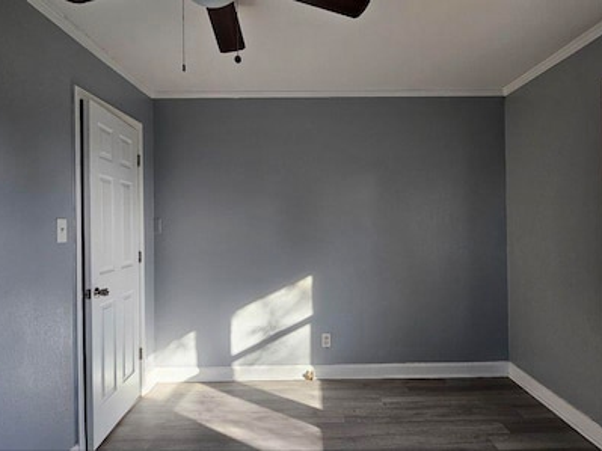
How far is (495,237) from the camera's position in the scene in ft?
10.9

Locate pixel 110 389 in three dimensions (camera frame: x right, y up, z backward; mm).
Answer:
(-1157, -1006, -2576)

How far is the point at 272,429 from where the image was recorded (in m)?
2.55

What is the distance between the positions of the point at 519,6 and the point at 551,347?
211 cm

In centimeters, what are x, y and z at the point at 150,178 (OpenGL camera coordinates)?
(-117, 36, -328)

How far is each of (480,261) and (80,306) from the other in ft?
9.34

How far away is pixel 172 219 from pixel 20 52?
5.50ft

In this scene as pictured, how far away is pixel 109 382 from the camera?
101 inches

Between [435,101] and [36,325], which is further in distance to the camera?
[435,101]

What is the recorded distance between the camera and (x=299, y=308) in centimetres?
333

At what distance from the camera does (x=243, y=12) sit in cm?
206

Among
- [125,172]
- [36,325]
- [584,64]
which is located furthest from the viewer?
[125,172]

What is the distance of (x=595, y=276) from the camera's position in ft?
7.40

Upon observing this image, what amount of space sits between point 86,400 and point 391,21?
2614 millimetres

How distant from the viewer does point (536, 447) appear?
2278 mm

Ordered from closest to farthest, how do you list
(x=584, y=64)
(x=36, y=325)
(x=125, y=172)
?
(x=36, y=325) → (x=584, y=64) → (x=125, y=172)

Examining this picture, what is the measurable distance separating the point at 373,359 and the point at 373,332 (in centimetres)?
22

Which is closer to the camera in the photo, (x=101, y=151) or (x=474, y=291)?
(x=101, y=151)

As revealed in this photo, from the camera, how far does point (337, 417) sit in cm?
270

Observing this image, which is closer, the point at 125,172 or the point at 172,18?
the point at 172,18

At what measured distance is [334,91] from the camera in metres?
3.26

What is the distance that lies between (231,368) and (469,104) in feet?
9.41

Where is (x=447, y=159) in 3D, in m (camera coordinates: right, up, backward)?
(1.19, 0.54, -3.30)
